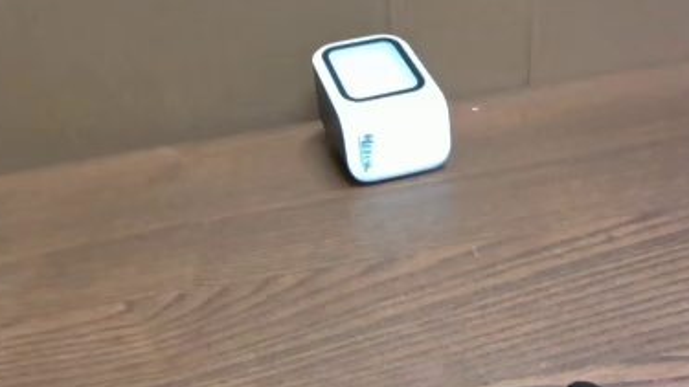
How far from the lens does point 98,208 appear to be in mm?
504

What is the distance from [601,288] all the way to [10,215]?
0.471 metres

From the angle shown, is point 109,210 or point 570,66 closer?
point 109,210

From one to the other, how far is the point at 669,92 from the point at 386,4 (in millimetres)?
283

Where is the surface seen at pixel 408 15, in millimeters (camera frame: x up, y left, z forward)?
(175, -61, 599)

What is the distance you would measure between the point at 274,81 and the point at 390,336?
0.342 meters

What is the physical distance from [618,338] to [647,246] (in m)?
0.092

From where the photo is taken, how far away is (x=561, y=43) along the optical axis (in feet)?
2.114

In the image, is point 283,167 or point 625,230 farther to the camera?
point 283,167

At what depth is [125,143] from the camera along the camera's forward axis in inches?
24.10

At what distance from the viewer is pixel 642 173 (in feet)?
1.580

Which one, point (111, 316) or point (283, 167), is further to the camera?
point (283, 167)

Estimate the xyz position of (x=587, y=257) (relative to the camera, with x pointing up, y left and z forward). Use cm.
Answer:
(-4.1, -15.1, 39.6)

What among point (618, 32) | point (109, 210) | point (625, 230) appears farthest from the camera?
point (618, 32)

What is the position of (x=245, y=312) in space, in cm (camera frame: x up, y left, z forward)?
(-7.5, 6.3, 37.2)

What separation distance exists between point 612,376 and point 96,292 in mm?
318

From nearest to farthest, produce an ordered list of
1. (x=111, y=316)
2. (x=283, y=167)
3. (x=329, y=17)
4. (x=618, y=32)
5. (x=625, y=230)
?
(x=111, y=316) < (x=625, y=230) < (x=283, y=167) < (x=329, y=17) < (x=618, y=32)

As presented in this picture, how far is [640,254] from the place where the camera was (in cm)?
39.7

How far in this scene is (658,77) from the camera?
0.644 metres

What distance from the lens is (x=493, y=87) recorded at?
653mm

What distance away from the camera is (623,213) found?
43.7 cm

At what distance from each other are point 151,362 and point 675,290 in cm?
30.5

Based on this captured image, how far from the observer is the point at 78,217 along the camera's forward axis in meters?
0.490
